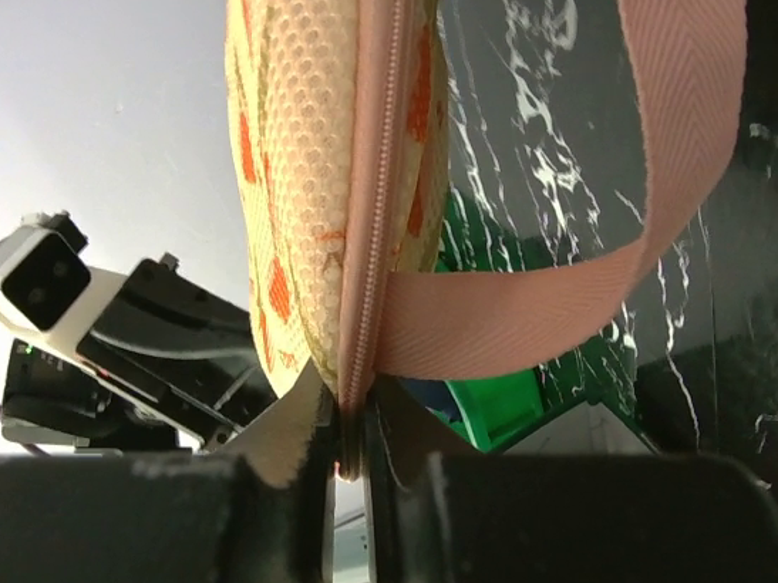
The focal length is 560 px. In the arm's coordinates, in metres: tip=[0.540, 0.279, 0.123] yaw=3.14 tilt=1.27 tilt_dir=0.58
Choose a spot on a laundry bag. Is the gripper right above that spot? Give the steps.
Laundry bag: at (295, 138)
Where the gripper would land: (714, 203)
Gap right in the image ≈ -0.038 m
Gap up in the image ≈ 0.052 m
Image right, in the arm's axes = (cos(yaw), sin(yaw)) = (cos(3.14), sin(3.14)) = (-1.000, 0.002)
Image up, in the arm's axes = (-sin(yaw), cos(yaw)) = (-0.002, -1.000)
Move = gap right × image right + gap up × image up = -0.038 × (-1.000, 0.002) + 0.052 × (-0.002, -1.000) = (0.038, -0.052) m
New position = tip + move = (0.540, 0.279) + (0.038, -0.052) = (0.578, 0.227) m
Length of the move = √(0.038² + (-0.052)²) = 0.064 m
Lined up (within 0.02 m)? 0.064 ≥ 0.02, so no
